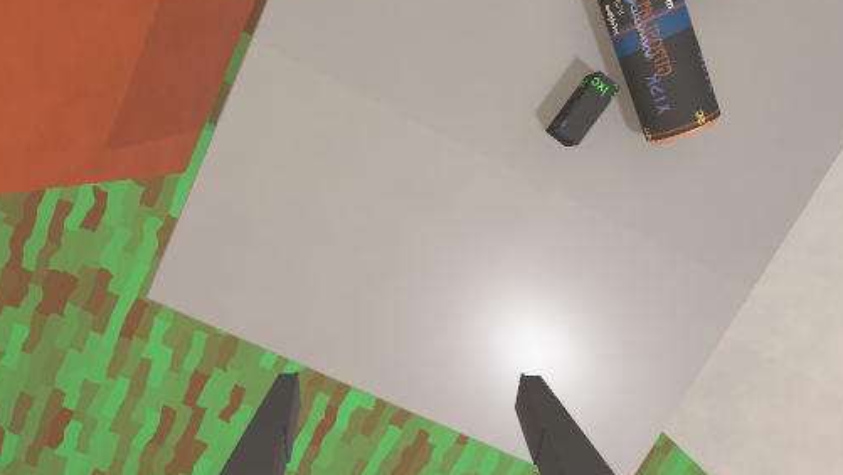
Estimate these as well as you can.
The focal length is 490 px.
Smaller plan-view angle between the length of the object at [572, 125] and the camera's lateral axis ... 54 degrees
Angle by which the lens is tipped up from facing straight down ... 12 degrees
